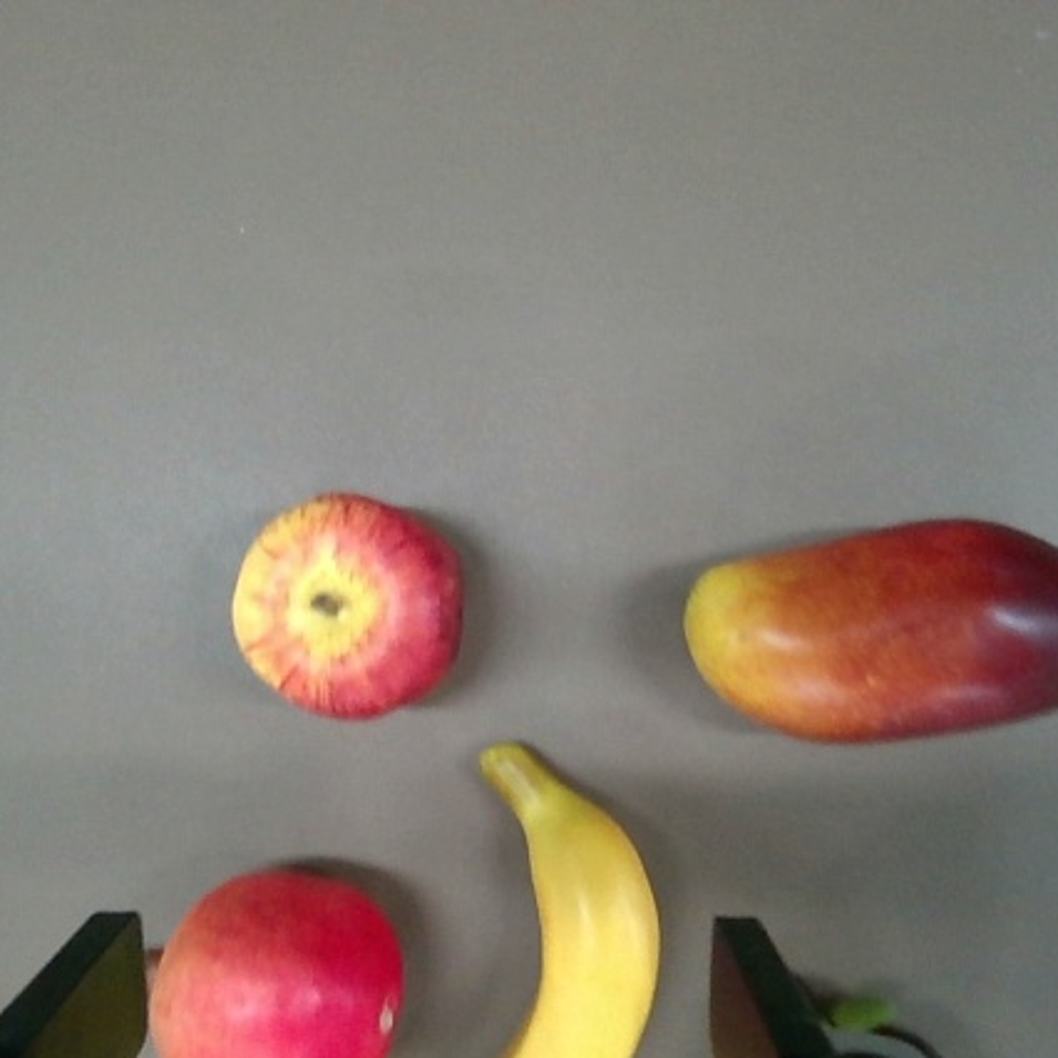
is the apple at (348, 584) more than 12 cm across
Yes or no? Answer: no
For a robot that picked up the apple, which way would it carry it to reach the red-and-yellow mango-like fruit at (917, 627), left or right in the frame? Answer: right
